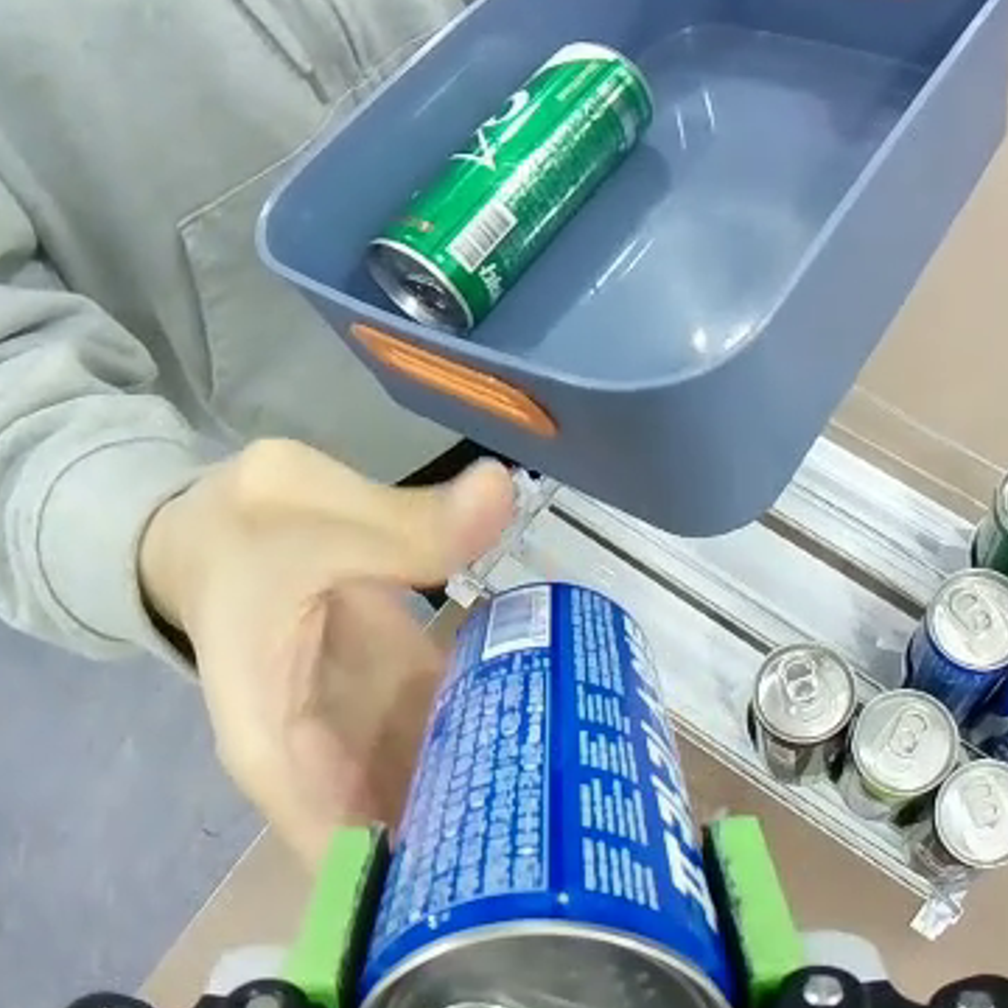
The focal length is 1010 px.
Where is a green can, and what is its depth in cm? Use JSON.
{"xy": [469, 236], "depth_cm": 38.2}
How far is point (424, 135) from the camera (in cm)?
40.0
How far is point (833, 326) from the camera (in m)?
0.322
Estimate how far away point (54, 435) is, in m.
0.359
